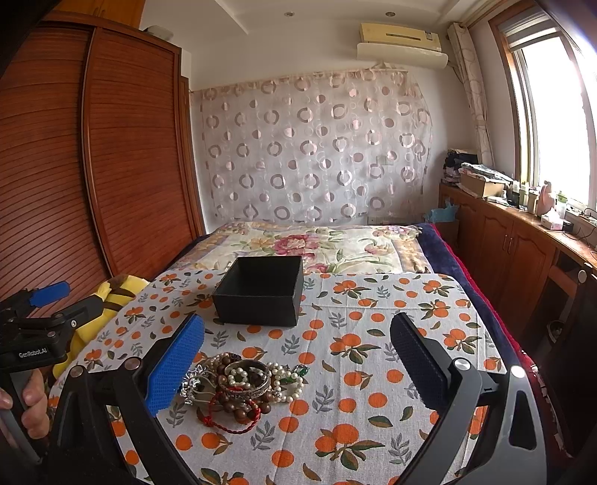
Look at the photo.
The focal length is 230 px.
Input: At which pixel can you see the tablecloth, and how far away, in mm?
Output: (372, 373), 241 mm
